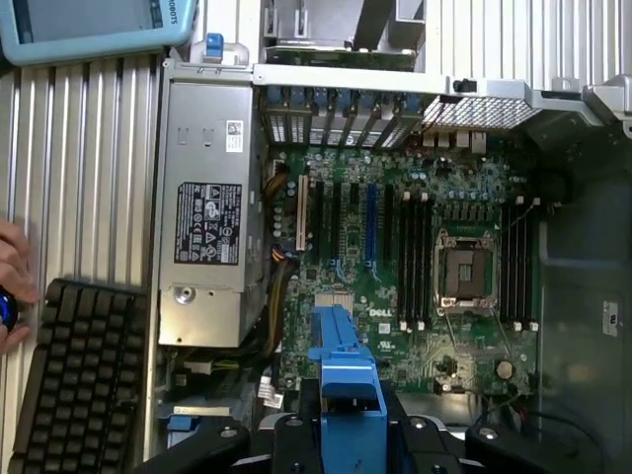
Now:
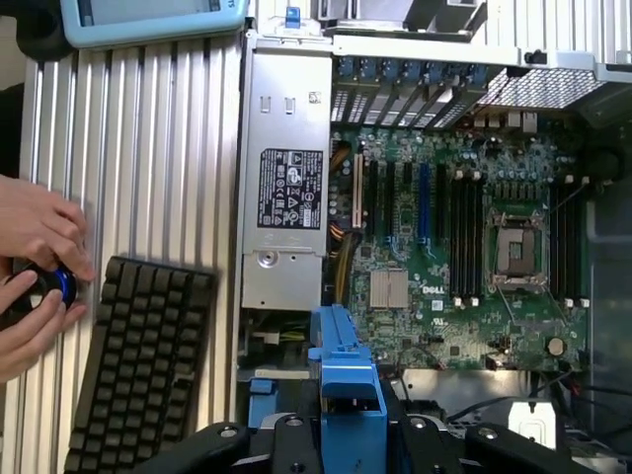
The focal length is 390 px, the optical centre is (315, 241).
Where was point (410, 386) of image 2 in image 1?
hidden
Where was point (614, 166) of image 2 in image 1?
[562, 188]
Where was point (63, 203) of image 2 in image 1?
[4, 226]
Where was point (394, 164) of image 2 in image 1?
[341, 185]
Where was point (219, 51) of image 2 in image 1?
hidden
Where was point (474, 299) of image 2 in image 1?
[420, 323]
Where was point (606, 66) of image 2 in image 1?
[542, 93]
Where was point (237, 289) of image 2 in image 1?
[153, 326]
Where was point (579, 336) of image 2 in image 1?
[529, 359]
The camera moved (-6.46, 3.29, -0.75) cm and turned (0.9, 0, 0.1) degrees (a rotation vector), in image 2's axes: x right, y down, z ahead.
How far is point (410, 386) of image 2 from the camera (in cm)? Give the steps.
In image 1: hidden, so can't triangulate
Depth by eye ~ 46.2 cm
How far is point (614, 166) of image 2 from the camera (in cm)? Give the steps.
In image 1: (562, 188)
Lens distortion: small
Without the rotation = (562, 188) rotated by (-0.9, 0, -0.1) degrees = (561, 194)
Shift in x = 561 - 614 = -53 px
Pixels from centre = 561 - 315 = 246 px
Depth = (focal length * move right - pixels from centre * move ahead) / shift = (390 * (-6.46) - 246 * (-0.75)) / (-53) = (-2519.4 - (-184.5)) / (-53) = -2334.9 / (-53) = 44.1 cm
